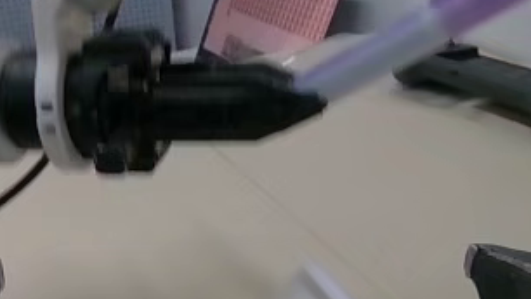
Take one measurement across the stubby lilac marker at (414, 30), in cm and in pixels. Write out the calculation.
True span ≈ 1.8 cm
Endpoints: (405, 16), (429, 54)
Span in pixels = √((429 − 405)² + (54 − 16)²) = 45 px
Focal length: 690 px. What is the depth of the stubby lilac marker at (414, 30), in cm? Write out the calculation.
Depth = focal length × true span / span in pixels = 690 × 1.8 / 45 = 27.6 cm
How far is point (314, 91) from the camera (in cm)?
28.1
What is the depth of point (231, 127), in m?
0.289
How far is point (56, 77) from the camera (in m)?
0.276
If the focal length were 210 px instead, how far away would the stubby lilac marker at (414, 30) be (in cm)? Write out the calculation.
Depth = focal length × true span / span in pixels = 210 × 1.8 / 45 = 8.4 cm
